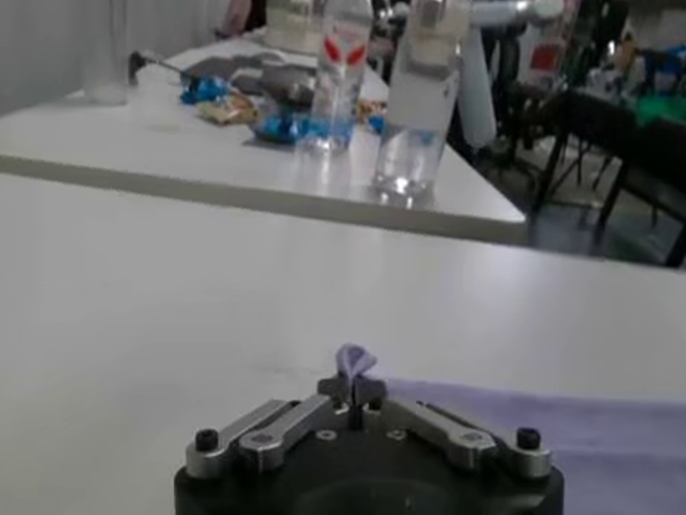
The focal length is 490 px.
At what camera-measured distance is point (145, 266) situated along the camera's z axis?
309mm

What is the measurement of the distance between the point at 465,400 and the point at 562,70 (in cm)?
559.6

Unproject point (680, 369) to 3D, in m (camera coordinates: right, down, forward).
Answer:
(0.211, 0.070, 0.309)

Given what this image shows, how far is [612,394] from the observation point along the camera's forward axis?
0.274m

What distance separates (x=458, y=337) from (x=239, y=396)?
0.461 ft

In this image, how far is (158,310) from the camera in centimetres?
27.0

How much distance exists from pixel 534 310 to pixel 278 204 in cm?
25.4

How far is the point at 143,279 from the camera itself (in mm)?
295

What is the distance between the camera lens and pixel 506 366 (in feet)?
0.920

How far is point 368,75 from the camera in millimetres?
1529

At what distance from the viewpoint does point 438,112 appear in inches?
19.48

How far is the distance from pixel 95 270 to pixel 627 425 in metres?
0.313

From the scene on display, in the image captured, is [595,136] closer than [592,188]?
Yes

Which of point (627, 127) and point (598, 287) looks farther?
point (627, 127)

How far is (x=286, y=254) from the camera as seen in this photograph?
14.05 inches

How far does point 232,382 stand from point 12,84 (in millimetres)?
2022

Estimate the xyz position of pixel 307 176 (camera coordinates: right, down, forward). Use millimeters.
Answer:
(-39, -88, 531)

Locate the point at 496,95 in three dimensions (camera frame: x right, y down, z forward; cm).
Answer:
(109.7, -116.3, 356.2)

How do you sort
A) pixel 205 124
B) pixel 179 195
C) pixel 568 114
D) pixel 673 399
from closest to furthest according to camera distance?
1. pixel 673 399
2. pixel 179 195
3. pixel 205 124
4. pixel 568 114

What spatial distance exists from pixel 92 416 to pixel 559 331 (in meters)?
0.280

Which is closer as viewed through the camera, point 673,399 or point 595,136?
point 673,399

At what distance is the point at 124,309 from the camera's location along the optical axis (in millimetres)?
266

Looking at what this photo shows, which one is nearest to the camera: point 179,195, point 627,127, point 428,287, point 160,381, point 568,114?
point 160,381
